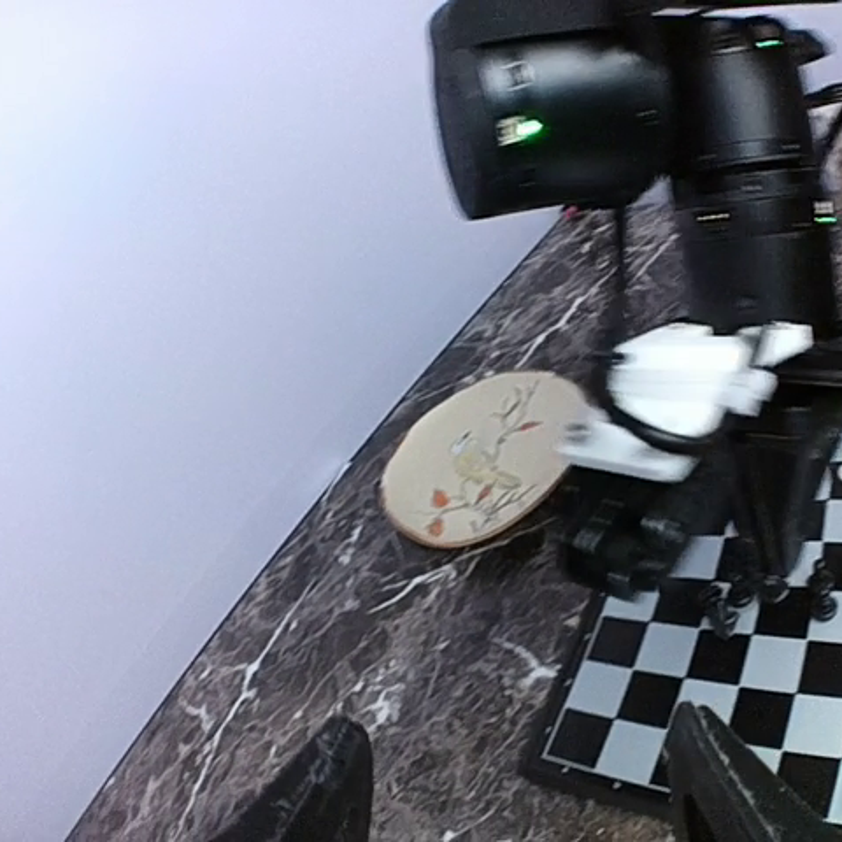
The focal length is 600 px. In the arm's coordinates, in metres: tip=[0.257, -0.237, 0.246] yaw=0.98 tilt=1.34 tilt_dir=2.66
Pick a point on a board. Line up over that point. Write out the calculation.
Board: at (834, 700)
Spot straight below the gripper: below the picture
Error right in the picture ≈ 0.077 m
Error up in the picture ≈ 0.071 m
Picture right, in the arm's axes = (cos(yaw), sin(yaw)) = (cos(0.98), sin(0.98)) = (0.557, 0.830)
Picture up, in the arm's axes = (-sin(yaw), cos(yaw)) = (-0.830, 0.557)
Move = error right × picture right + error up × picture up = 0.077 × (0.557, 0.830) + 0.071 × (-0.830, 0.557) = (-0.016, 0.103) m
New position = tip + move = (0.257, -0.237) + (-0.016, 0.103) = (0.241, -0.134) m
Length of the move = √((-0.016)² + 0.103²) = 0.104 m
Already lined up (within 0.02 m)? 0.104 ≥ 0.02, so no
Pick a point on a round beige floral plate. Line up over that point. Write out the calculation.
Round beige floral plate: at (476, 463)
Spot straight below the gripper: below the picture
Error right in the picture ≈ -0.137 m
Error up in the picture ≈ 0.353 m
Picture right, in the arm's axes = (cos(yaw), sin(yaw)) = (cos(0.98), sin(0.98)) = (0.557, 0.830)
Picture up, in the arm's axes = (-sin(yaw), cos(yaw)) = (-0.830, 0.557)
Move = error right × picture right + error up × picture up = -0.137 × (0.557, 0.830) + 0.353 × (-0.830, 0.557) = (-0.369, 0.083) m
New position = tip + move = (0.257, -0.237) + (-0.369, 0.083) = (-0.112, -0.154) m
Length of the move = √((-0.369)² + 0.083²) = 0.378 m
Already lined up (within 0.02 m)? 0.378 ≥ 0.02, so no
